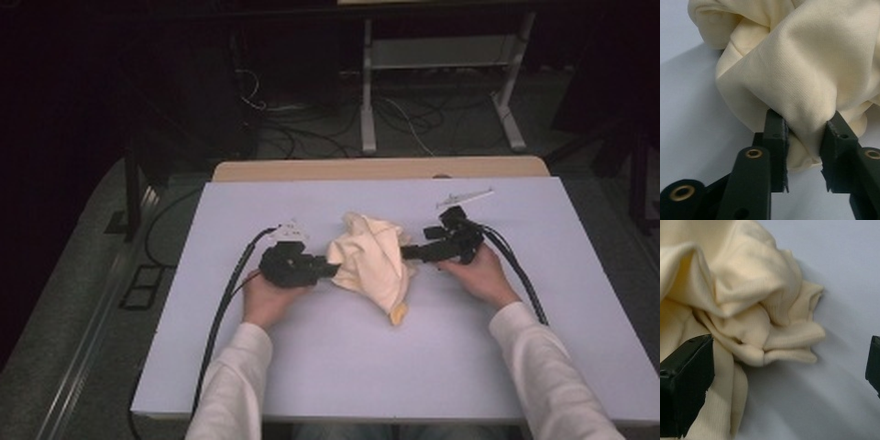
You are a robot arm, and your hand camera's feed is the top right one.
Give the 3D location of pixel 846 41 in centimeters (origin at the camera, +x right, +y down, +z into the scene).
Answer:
(3.1, -2.8, 7.8)

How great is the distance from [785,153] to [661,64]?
6.33 inches

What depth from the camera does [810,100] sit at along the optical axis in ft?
0.28

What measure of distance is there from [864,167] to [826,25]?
0.05 meters

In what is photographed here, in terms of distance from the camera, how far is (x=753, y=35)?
0.449 feet

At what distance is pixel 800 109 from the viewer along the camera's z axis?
0.284 ft

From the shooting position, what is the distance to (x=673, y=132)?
0.15 meters

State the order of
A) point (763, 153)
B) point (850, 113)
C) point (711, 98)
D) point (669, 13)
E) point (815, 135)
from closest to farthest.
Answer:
point (763, 153)
point (815, 135)
point (850, 113)
point (711, 98)
point (669, 13)

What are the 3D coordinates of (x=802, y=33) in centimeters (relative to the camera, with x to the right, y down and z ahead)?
(1.3, -3.1, 7.9)

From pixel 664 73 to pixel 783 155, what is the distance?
150 mm

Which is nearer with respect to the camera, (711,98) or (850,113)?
(850,113)

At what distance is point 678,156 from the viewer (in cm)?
13.9

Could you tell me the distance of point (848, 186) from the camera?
3.03 inches

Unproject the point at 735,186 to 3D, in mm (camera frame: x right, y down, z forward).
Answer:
(-9, 21, 56)

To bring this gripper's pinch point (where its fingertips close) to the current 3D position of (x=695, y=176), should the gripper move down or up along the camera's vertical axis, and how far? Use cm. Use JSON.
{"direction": "down", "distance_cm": 3.6}

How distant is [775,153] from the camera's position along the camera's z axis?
7.6 cm

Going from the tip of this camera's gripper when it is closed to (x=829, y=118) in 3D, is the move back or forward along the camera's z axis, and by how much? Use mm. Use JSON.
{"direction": "back", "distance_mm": 24}

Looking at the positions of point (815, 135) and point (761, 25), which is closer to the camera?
point (815, 135)

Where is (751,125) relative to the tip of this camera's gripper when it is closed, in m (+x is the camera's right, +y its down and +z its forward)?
(-0.028, 0.001, 0.005)

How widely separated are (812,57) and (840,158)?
1.67 inches

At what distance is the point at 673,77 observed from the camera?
17.9 cm

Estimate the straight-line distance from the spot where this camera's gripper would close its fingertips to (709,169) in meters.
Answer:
0.07

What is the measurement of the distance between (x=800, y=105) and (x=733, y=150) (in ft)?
0.26

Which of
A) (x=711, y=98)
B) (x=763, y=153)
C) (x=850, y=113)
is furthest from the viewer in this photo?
(x=711, y=98)

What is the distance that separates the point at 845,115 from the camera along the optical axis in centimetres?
11.6

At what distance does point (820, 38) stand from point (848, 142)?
1.68 inches

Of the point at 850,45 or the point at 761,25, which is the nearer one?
the point at 850,45
